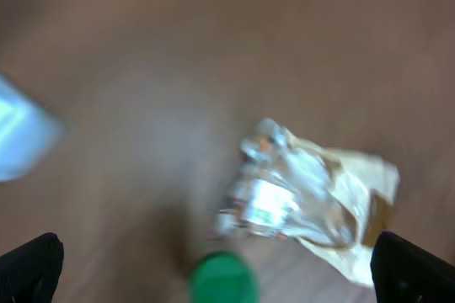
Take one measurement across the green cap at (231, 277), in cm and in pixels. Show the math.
Real size ≈ 5.9 cm
Edge pixels: (191, 277), (254, 277)
Size in pixels = 254 − 191 = 63 px
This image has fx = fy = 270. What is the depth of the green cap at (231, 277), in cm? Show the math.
Depth = focal length × real size / size in pixels = 270 × 5.9 / 63 = 25.3 cm
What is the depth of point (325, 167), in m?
0.350
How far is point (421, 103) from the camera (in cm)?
40.2
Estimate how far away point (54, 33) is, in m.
0.353
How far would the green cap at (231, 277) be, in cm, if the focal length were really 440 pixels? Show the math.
Depth = focal length × real size / size in pixels = 440 × 5.9 / 63 = 41.2 cm
